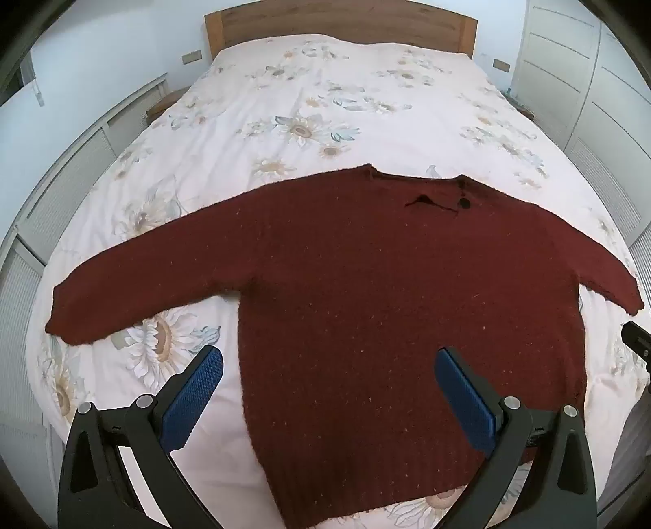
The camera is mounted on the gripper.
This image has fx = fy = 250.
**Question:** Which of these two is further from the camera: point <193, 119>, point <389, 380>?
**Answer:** That's point <193, 119>.

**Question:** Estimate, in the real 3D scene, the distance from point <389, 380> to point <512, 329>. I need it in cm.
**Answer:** 17.3 centimeters

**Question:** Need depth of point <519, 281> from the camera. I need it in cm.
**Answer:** Roughly 27.6 centimeters from the viewpoint.

